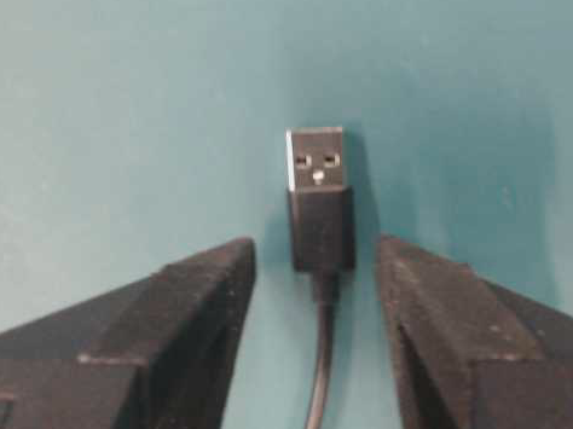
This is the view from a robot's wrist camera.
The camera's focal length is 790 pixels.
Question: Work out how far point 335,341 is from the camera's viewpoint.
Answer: Close to 17.1 centimeters.

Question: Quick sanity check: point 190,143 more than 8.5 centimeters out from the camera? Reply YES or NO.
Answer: YES

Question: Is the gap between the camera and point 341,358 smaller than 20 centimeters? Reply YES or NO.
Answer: YES

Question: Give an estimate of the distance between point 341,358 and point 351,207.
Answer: My estimate is 3.3 centimeters.

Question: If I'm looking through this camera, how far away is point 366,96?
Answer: Its depth is about 16.1 centimeters.

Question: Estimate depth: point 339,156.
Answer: I'd estimate 16.9 centimeters.

